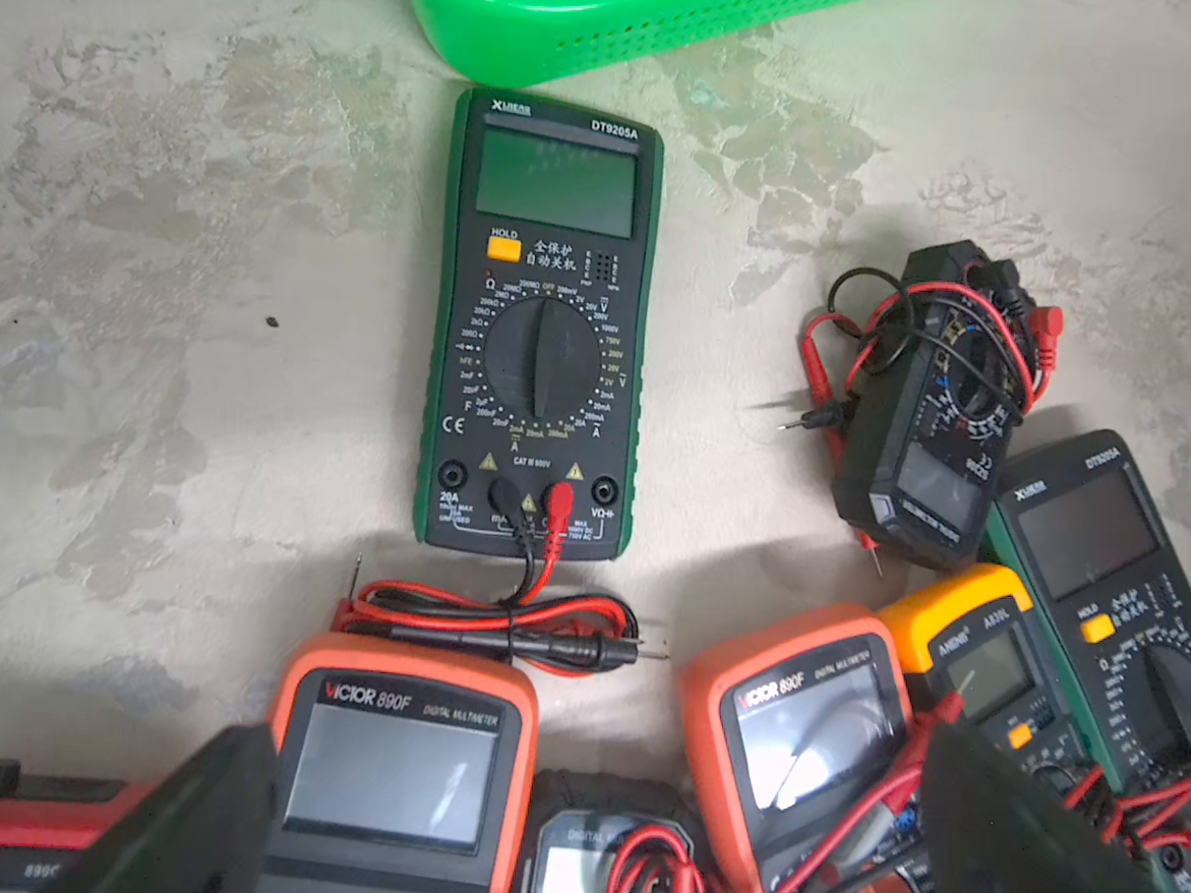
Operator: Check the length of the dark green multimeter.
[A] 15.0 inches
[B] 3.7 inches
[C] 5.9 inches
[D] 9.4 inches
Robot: C
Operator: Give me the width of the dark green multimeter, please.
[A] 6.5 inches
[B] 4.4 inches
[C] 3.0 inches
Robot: C
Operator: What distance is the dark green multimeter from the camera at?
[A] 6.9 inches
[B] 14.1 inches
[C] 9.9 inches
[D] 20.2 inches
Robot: C
